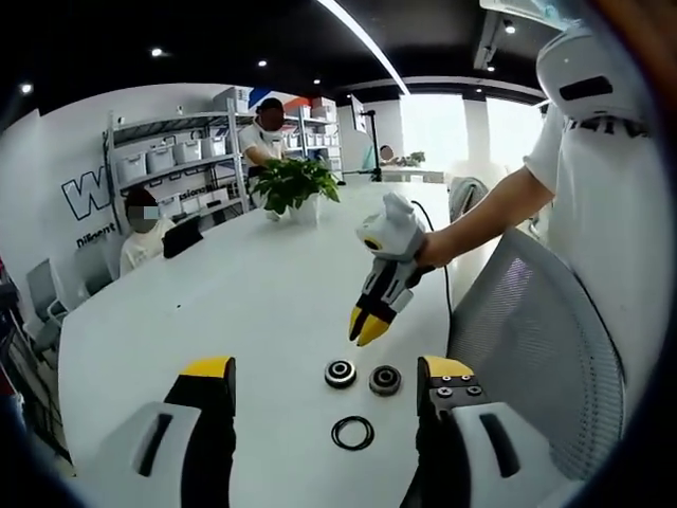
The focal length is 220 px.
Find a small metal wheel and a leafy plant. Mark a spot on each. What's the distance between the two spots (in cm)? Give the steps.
Small metal wheel: at (340, 373), depth ≈ 27.2 cm
Leafy plant: at (290, 180), depth ≈ 85.4 cm
Gap across the image ≈ 50.2 cm
Depth gap = 85.4 - 27.2 = 58.2 cm
Straight-line distance = sqrt(gap across the image^2 + depth gap^2) = sqrt(50.2^2 + 58.2^2) = 76.9 cm
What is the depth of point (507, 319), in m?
0.215
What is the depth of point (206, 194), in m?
2.292
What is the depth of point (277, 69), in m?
2.854
